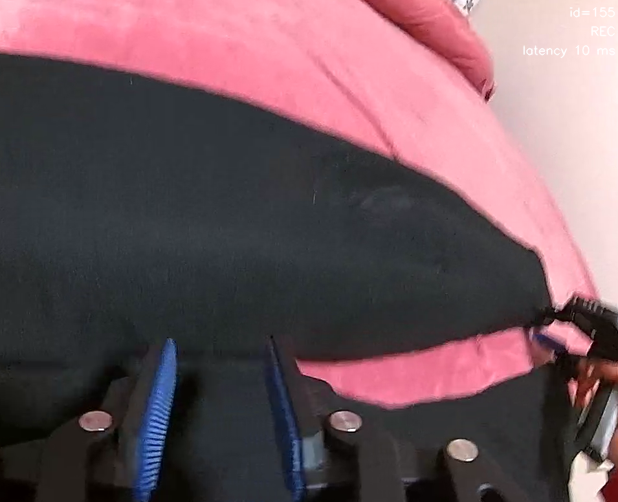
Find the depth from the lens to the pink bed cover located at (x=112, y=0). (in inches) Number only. 11.3
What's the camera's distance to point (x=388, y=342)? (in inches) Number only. 10.1
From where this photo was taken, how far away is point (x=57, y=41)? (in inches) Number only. 8.8
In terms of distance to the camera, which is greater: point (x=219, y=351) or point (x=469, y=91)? point (x=469, y=91)
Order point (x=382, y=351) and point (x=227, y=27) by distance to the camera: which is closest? point (x=382, y=351)
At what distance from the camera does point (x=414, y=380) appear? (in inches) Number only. 10.7
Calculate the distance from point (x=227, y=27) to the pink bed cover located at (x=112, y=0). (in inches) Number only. 5.1
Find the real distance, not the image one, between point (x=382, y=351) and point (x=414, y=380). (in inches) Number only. 1.7
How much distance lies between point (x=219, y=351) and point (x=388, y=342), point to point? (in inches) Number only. 5.0
